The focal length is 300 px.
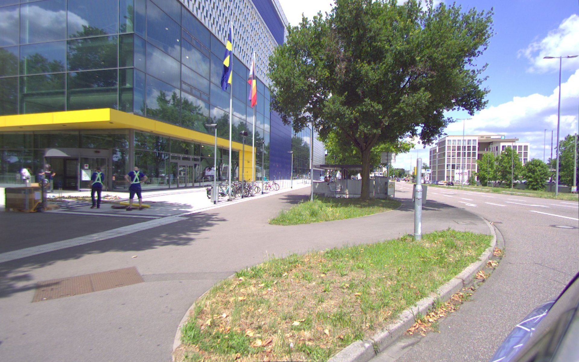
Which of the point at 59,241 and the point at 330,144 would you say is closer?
the point at 59,241

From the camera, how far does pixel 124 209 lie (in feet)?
42.4

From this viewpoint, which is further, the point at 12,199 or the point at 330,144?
the point at 330,144

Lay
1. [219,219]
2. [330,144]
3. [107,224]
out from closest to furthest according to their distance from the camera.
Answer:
[107,224] → [219,219] → [330,144]

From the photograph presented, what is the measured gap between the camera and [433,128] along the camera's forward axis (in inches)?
701

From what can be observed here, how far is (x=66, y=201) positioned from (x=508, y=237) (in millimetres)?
19017

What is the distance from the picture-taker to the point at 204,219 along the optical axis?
1066 centimetres

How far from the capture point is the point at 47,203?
553 inches

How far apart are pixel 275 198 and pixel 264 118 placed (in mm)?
29394

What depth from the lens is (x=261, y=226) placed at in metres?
9.48

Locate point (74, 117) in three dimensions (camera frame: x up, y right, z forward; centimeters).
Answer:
(366, -1343, 1901)

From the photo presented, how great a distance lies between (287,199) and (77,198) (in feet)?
38.4

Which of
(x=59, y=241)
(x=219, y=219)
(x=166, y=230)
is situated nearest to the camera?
(x=59, y=241)

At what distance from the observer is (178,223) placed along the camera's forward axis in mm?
9667

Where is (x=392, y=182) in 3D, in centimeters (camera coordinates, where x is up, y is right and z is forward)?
(-34, 742, 2087)

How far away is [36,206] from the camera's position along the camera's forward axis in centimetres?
1199

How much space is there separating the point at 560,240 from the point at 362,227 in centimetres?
494

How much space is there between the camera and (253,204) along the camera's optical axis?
16146 mm

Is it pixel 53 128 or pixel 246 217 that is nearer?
pixel 246 217

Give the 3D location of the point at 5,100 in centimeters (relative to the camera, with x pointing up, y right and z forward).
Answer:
(1124, -4225, 4513)

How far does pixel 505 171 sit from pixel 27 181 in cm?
9315

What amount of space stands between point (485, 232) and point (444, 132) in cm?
1076

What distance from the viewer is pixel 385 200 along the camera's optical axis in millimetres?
18150
